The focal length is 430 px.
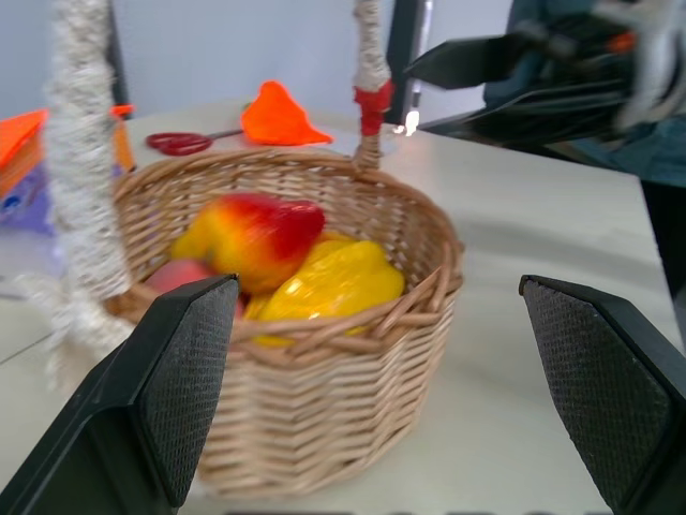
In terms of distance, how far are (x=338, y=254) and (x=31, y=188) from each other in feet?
0.824

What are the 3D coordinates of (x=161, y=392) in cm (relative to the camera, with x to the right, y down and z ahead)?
(-2.7, 2.0, 6.3)

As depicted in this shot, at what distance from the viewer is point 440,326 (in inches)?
7.29

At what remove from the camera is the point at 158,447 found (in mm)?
62

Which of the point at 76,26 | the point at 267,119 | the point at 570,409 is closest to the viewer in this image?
the point at 570,409

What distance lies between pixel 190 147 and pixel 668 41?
54.1 cm

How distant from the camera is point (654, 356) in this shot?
6.2cm

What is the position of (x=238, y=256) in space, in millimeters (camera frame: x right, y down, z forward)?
(-55, -1, 223)

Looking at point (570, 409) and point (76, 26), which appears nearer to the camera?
point (570, 409)

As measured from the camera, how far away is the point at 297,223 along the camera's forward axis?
0.771 ft

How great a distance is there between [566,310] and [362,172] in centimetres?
22.3

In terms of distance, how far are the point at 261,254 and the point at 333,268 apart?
39mm

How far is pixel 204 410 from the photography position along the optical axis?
3.13 inches

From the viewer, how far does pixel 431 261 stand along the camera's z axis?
24.1 cm

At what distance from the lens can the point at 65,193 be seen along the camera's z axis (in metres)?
0.128

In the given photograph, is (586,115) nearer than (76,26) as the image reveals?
No

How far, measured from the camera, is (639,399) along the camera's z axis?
6.2cm

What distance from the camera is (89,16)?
118 millimetres

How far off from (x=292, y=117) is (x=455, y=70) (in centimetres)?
47.0

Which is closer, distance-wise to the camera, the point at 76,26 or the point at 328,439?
the point at 76,26

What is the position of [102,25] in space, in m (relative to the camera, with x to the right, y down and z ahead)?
(-0.069, -0.067, 0.119)

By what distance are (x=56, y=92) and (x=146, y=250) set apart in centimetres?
15.3

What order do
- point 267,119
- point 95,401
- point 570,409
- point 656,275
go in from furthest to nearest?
point 267,119 > point 656,275 > point 570,409 > point 95,401
